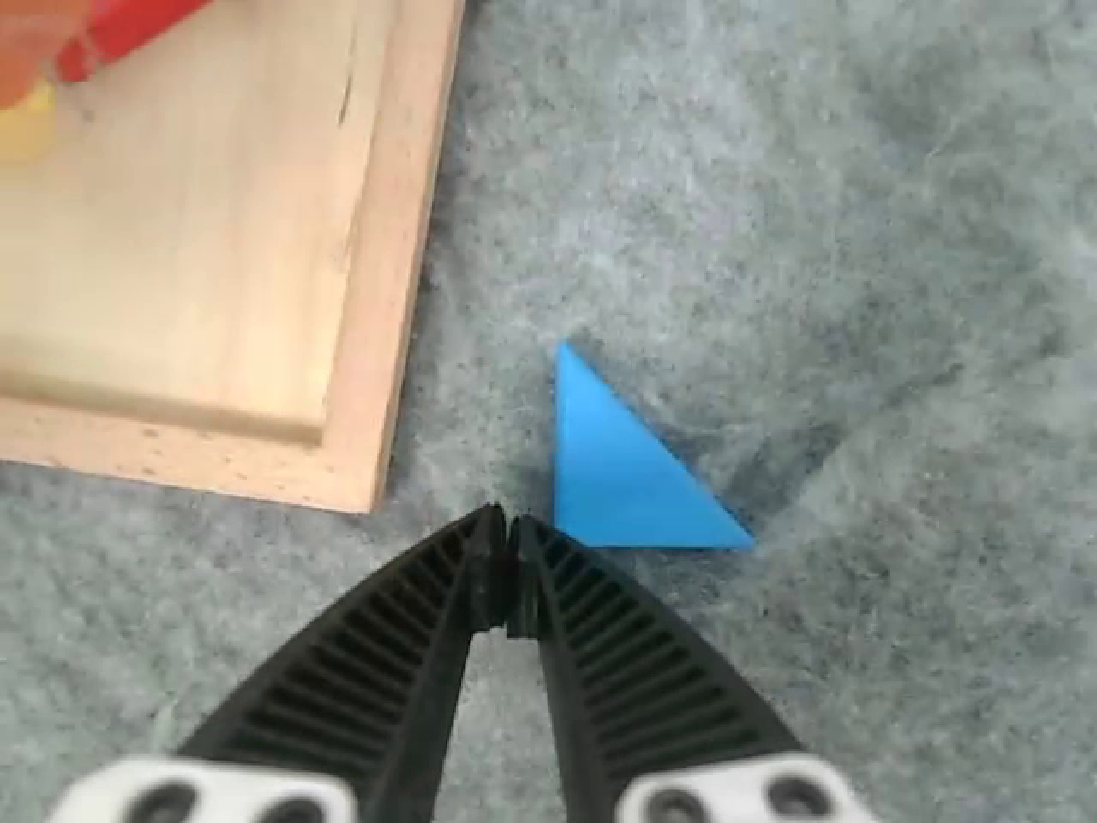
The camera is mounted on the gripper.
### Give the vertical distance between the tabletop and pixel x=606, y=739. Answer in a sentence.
Its height is 2.1 in.

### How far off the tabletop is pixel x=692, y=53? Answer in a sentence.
Its height is 0.0 in.

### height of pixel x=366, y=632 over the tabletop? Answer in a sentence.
It's 1.5 in up.

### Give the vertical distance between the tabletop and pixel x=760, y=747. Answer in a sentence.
It's 2.3 in up.

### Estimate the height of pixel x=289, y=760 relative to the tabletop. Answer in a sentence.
It's 2.3 in up.

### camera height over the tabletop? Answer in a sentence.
The camera is at 5.4 in.

